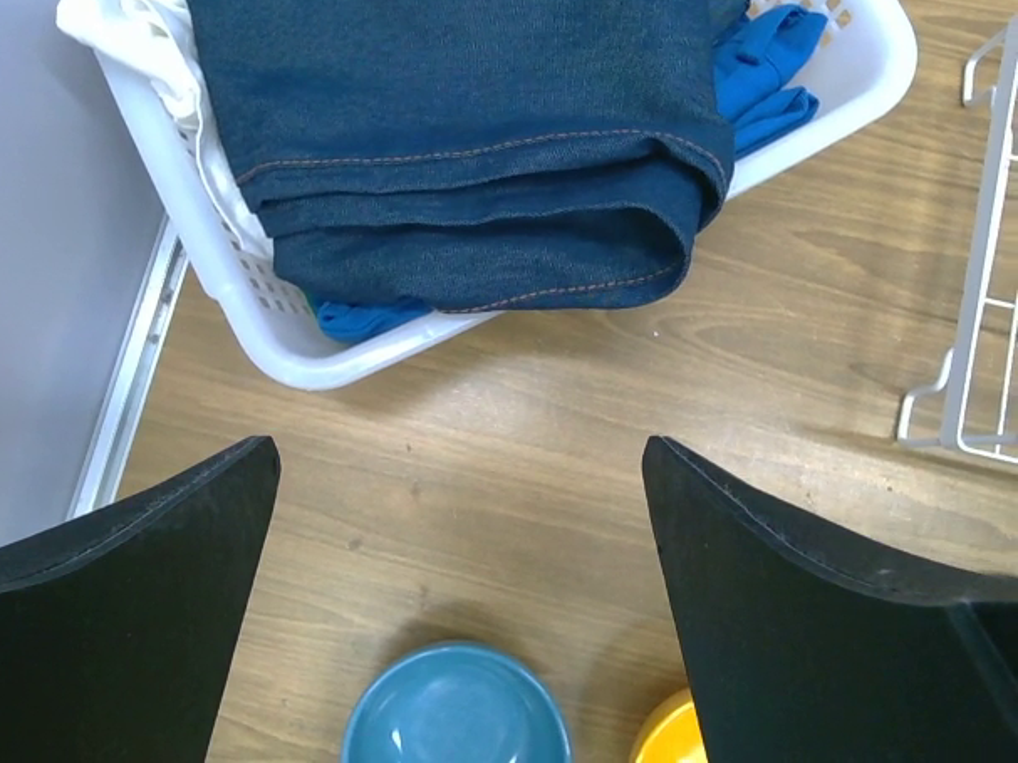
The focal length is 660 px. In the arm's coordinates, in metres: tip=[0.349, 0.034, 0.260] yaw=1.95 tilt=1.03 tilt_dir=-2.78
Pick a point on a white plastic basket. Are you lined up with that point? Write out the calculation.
White plastic basket: at (859, 74)
Spot straight below the gripper: (466, 463)
Offset right in the image ≈ 0.195 m
Offset up in the image ≈ 0.186 m
Image right, in the arm's axes = (cos(yaw), sin(yaw)) = (cos(1.95), sin(1.95)) = (-0.370, 0.929)
Image up, in the arm's axes = (-sin(yaw), cos(yaw)) = (-0.929, -0.370)
Move = offset right × image right + offset up × image up = 0.195 × (-0.370, 0.929) + 0.186 × (-0.929, -0.370) = (-0.245, 0.112) m
Goal = tip + move = (0.349, 0.034) + (-0.245, 0.112) = (0.104, 0.146) m
Length of the move = √((-0.245)² + 0.112²) = 0.269 m
Lined up (within 0.02 m)? 0.269 ≥ 0.02, so no
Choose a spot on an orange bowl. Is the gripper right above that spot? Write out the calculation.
Orange bowl: at (670, 738)
Spot straight below the gripper: (466, 463)
Offset right in the image ≈ 0.105 m
Offset up in the image ≈ -0.143 m
Image right, in the arm's axes = (cos(yaw), sin(yaw)) = (cos(1.95), sin(1.95)) = (-0.370, 0.929)
Image up, in the arm's axes = (-sin(yaw), cos(yaw)) = (-0.929, -0.370)
Move = offset right × image right + offset up × image up = 0.105 × (-0.370, 0.929) + (-0.143) × (-0.929, -0.370) = (0.094, 0.150) m
Goal = tip + move = (0.349, 0.034) + (0.094, 0.150) = (0.443, 0.184) m
Length of the move = √(0.094² + 0.150²) = 0.177 m
Lined up (within 0.02 m)? 0.177 ≥ 0.02, so no
